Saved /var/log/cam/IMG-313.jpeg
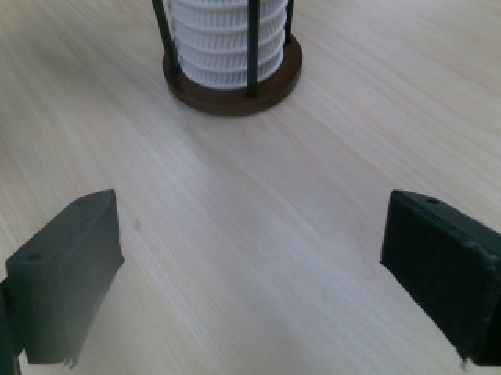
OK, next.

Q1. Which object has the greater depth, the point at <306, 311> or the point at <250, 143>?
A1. point at <250, 143>

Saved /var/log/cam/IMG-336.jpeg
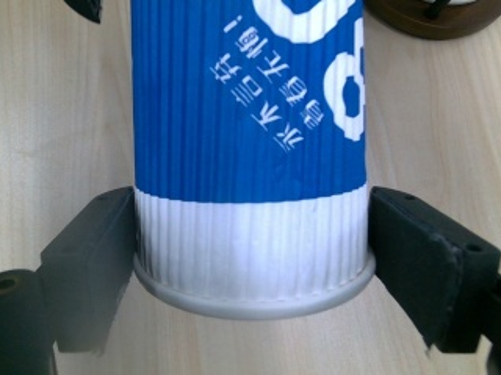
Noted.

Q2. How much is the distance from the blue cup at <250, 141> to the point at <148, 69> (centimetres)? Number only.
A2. 2.7

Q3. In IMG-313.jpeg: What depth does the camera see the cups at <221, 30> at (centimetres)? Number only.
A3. 20.2

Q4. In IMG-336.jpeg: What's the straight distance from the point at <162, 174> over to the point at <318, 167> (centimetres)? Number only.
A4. 3.3

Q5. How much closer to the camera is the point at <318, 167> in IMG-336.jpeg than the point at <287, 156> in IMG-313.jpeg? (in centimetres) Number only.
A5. 15.6

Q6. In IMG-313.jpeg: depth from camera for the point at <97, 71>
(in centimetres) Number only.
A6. 27.1

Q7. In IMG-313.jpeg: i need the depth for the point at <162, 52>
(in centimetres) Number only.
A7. 28.2

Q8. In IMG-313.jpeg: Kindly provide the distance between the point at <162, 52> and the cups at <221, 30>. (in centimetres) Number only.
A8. 10.0

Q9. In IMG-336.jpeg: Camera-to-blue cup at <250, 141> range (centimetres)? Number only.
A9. 6.8

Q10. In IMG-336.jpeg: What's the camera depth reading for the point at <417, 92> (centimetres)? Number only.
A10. 21.5

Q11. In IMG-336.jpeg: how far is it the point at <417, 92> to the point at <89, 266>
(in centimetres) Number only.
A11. 21.4

